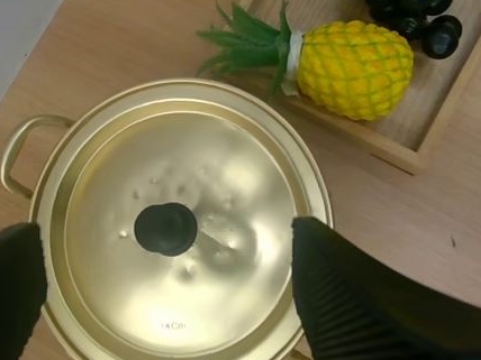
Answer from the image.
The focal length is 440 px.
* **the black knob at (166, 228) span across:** 3.3 cm
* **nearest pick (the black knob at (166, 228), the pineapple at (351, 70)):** the black knob
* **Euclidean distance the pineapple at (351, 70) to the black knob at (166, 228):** 13.3 cm
